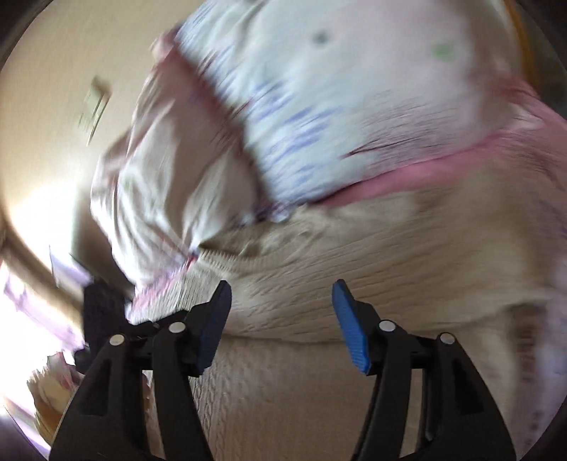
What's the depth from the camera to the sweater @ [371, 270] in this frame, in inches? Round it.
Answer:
8in
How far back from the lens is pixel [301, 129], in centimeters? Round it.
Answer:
24cm
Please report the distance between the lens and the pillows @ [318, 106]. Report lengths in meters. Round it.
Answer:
0.21m
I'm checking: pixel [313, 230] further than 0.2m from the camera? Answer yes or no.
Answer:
yes
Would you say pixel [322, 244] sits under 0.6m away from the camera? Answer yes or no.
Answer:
yes
